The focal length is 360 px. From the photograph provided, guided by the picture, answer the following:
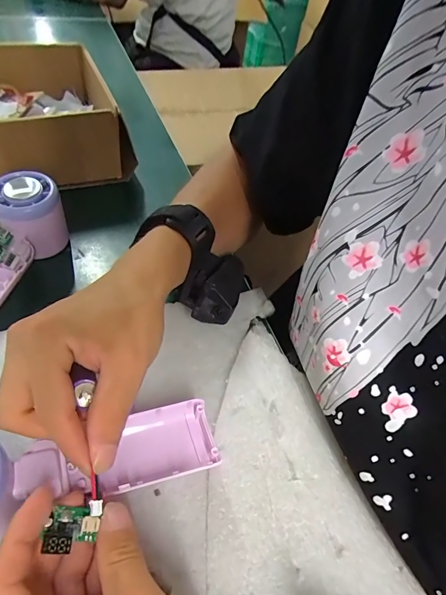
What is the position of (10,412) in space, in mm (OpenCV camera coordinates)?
(-109, 59, 170)

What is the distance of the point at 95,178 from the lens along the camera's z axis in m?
0.416

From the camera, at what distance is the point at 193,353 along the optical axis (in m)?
0.274

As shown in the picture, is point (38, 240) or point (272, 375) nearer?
point (272, 375)

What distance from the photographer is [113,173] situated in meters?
0.421

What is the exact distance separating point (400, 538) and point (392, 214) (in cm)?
17.8

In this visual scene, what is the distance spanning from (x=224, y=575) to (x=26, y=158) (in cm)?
39.7

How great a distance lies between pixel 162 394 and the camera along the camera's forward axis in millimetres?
243

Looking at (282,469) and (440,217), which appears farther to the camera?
(282,469)

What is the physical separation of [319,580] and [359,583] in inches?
0.86

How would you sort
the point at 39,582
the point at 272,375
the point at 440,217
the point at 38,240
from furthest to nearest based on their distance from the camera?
the point at 38,240
the point at 272,375
the point at 440,217
the point at 39,582

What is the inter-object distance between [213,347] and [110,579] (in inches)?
6.90

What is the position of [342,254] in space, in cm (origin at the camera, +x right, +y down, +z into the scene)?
(6.6, -2.2, 22.1)

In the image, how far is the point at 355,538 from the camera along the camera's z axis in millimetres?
201

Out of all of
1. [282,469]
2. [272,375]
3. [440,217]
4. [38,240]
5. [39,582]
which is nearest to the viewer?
[39,582]

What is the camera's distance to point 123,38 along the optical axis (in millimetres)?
1239

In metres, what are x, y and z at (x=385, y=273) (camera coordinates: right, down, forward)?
(0.088, -0.010, 0.214)

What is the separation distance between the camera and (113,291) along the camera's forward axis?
20.0 cm

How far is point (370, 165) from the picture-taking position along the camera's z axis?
0.213 meters

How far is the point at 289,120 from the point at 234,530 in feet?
0.855

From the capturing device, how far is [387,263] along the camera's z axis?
0.214 meters

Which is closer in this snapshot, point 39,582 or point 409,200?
point 39,582

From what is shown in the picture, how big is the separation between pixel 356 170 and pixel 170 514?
0.219 m
